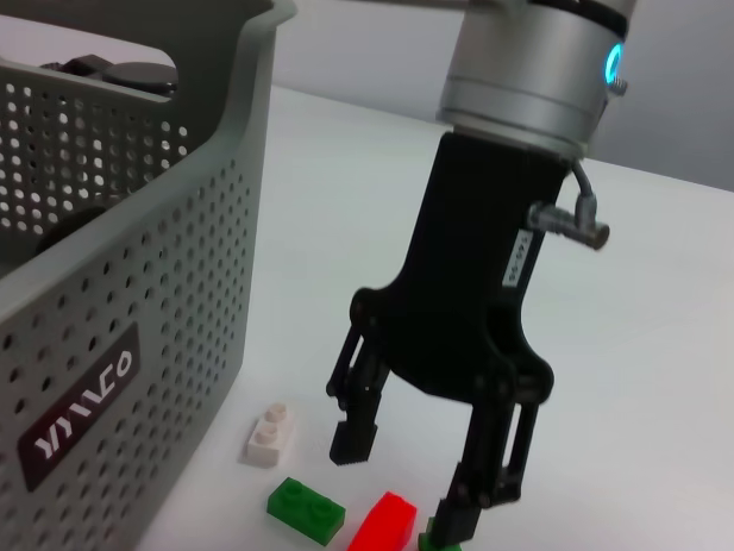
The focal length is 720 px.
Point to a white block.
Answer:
(268,434)

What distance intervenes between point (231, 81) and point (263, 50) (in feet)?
0.06

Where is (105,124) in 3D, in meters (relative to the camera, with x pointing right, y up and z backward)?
(-0.136, 0.078, -0.378)

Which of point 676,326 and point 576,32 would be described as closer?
point 576,32

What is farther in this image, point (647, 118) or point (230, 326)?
point (647, 118)

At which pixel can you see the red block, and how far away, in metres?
(381, 524), 0.300 metres

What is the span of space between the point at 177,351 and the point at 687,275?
0.43 m

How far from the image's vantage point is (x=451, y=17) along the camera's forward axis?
76.9 cm

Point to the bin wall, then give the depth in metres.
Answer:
(108,292), 0.212 metres

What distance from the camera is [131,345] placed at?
23.4 cm

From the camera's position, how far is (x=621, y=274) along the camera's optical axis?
1.818ft

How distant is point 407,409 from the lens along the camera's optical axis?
0.39m

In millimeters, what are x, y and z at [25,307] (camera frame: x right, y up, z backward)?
(-78, -7, -166)

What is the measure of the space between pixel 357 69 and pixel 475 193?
615 millimetres

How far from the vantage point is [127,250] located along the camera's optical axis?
21.6 cm

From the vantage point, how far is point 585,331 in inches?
18.83

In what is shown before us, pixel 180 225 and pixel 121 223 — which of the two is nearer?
pixel 121 223

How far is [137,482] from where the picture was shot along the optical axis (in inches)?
10.45

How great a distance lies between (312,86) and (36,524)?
2.265ft

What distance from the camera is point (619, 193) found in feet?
2.28
